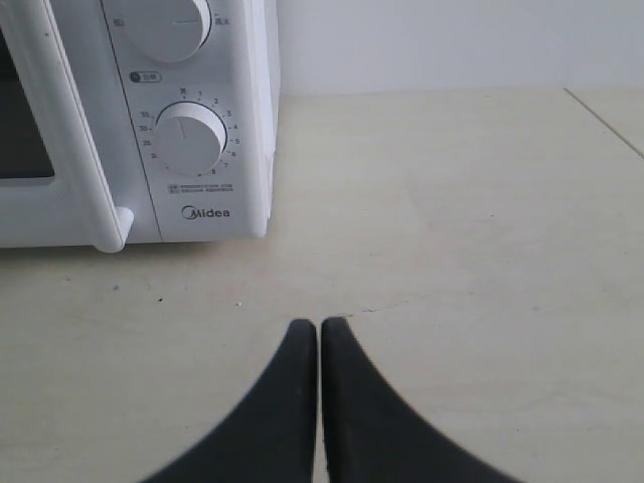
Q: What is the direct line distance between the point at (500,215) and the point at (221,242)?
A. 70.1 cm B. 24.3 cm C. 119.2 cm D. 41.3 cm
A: B. 24.3 cm
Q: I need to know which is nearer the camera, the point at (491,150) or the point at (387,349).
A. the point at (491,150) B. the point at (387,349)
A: B. the point at (387,349)
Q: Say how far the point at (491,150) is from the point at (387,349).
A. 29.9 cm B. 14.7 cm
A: A. 29.9 cm
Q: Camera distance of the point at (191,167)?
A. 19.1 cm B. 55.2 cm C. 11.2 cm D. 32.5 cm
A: D. 32.5 cm
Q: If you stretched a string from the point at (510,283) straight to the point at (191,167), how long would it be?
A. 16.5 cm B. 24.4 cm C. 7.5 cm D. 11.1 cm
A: B. 24.4 cm
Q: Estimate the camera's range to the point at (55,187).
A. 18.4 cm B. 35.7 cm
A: B. 35.7 cm
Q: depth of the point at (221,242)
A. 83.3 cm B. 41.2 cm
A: B. 41.2 cm
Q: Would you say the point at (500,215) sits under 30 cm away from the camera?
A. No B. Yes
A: A. No
